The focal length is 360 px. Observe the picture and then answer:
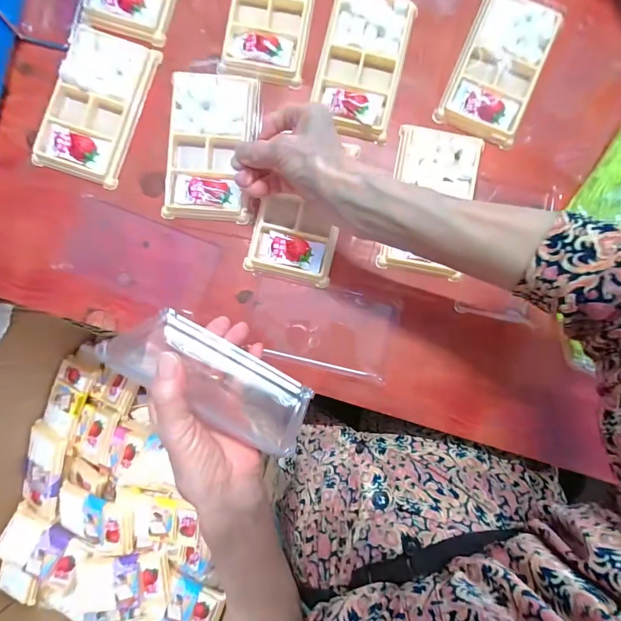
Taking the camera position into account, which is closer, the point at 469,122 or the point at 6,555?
the point at 469,122

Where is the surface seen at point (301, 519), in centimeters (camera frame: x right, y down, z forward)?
(-0.9, 22.2, 37.1)

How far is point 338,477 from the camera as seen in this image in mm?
365

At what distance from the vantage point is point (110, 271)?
1.143 feet

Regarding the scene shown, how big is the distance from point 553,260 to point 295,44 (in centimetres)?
30.8

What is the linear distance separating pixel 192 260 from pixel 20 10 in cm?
28.2

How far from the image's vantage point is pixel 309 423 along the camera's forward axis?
0.444 m

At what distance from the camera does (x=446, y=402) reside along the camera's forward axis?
340 mm

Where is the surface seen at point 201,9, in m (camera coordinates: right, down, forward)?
(-0.106, -0.292, 0.374)

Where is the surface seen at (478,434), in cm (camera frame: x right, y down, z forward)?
(16.0, 12.0, 33.5)

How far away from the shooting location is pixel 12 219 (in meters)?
0.349

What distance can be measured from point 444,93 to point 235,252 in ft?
0.832

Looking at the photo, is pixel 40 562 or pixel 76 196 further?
pixel 40 562

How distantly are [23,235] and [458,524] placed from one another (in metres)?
0.470

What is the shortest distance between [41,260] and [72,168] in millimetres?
91

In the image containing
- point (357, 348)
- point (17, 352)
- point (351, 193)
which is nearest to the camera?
point (351, 193)

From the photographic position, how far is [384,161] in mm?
362

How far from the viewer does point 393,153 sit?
36.1 cm

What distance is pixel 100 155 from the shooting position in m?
0.352

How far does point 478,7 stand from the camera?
365 millimetres

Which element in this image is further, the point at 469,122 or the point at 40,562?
the point at 40,562

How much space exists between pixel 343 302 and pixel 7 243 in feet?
1.038

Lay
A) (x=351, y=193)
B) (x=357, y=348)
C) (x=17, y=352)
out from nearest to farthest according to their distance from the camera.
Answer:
(x=351, y=193), (x=357, y=348), (x=17, y=352)
